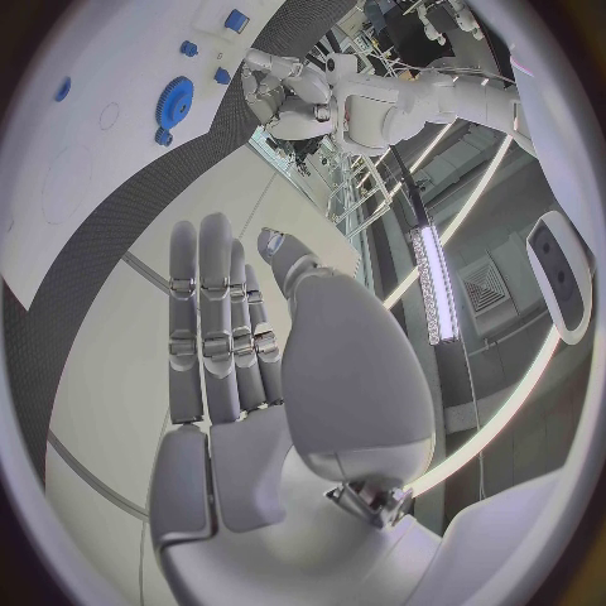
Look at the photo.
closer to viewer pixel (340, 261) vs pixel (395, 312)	pixel (340, 261)
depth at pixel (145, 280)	2.0 feet
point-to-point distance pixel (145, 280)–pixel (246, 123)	2.3 feet
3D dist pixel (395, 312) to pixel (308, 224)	5.8 feet
